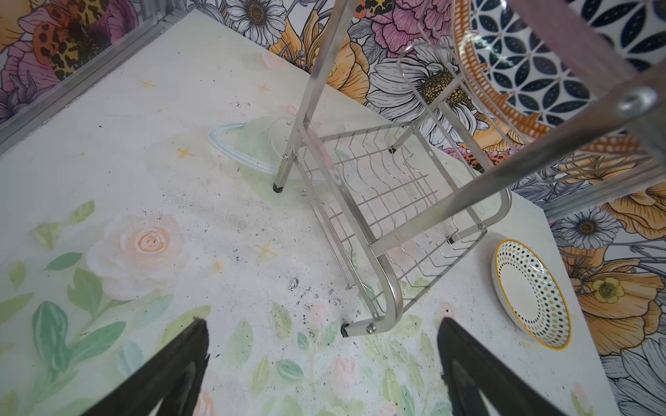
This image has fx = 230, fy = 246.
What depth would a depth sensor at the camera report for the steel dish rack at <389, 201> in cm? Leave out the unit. 48.6
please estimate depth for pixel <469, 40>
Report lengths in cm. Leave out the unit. 18.8
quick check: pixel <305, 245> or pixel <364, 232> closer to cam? pixel <364, 232>
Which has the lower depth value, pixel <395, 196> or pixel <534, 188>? pixel <395, 196>
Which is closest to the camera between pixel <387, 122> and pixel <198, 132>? pixel <198, 132>
